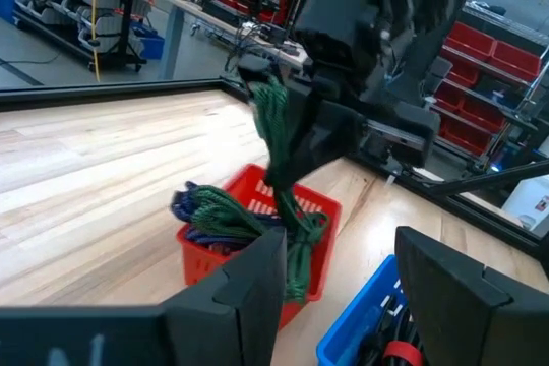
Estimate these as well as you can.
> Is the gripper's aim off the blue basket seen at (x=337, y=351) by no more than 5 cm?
nope
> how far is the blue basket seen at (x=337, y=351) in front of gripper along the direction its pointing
roughly 7.9 cm
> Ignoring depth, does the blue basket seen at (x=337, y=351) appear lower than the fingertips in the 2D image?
yep
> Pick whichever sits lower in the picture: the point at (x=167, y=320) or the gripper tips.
the point at (x=167, y=320)
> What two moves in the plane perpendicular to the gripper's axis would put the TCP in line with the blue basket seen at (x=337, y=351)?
0.6 cm right / 13.1 cm down
